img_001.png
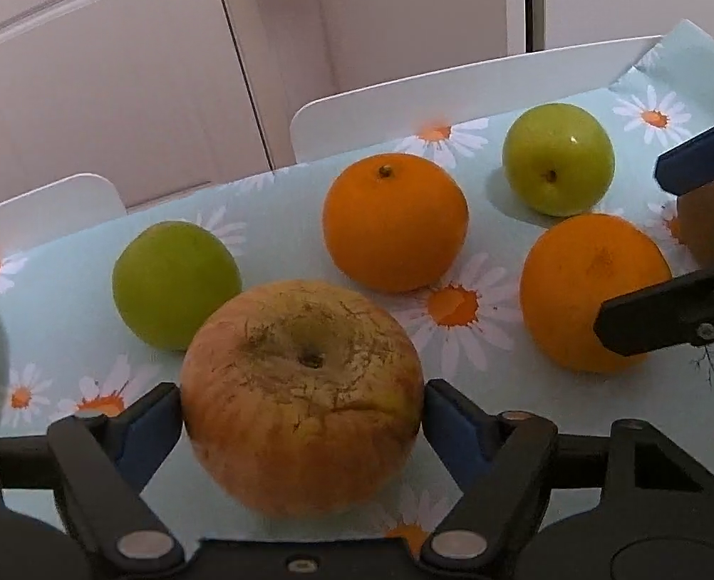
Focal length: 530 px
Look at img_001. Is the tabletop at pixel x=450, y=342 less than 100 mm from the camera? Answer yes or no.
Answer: no
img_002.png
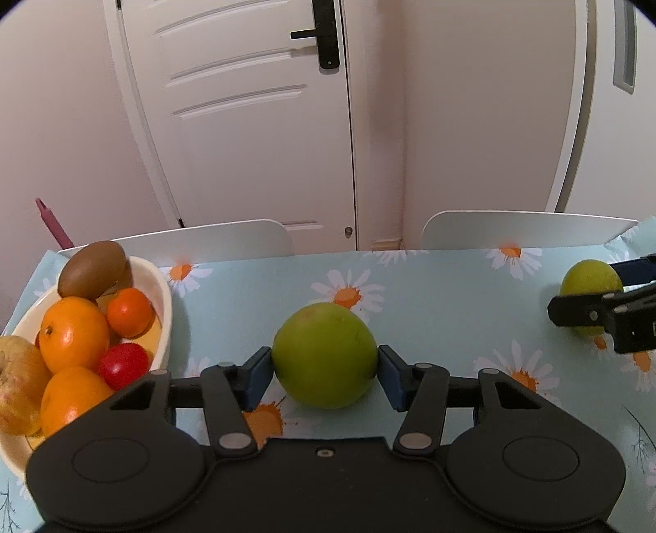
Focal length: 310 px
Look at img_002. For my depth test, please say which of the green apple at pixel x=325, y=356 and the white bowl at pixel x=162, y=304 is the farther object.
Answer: the white bowl
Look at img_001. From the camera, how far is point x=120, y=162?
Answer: 1148 mm
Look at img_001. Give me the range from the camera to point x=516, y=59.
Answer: 286 mm
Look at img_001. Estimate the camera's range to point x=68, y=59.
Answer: 936 mm
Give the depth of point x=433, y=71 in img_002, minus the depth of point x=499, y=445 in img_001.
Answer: 463 mm
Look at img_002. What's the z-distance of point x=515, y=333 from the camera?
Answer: 175 mm
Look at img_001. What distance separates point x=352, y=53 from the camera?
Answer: 894 mm
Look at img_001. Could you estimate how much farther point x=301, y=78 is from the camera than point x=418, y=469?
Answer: 967 mm
